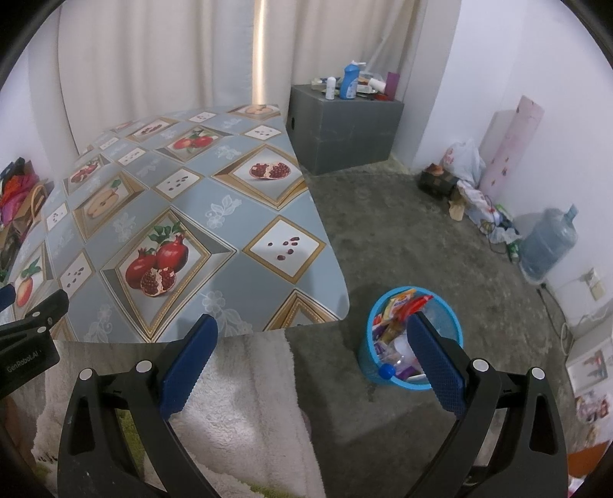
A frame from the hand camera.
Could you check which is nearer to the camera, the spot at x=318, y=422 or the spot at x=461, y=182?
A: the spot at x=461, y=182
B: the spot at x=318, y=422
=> B
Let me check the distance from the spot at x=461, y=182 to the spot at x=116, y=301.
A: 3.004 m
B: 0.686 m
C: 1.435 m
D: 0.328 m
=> C
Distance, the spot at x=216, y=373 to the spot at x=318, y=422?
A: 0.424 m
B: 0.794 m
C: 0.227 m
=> A
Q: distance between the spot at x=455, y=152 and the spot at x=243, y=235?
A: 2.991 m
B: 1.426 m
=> B
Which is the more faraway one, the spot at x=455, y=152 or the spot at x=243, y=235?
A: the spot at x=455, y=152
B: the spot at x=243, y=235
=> A
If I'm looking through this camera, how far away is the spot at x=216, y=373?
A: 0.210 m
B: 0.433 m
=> A
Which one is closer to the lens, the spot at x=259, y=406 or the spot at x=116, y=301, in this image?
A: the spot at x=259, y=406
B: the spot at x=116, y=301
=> B
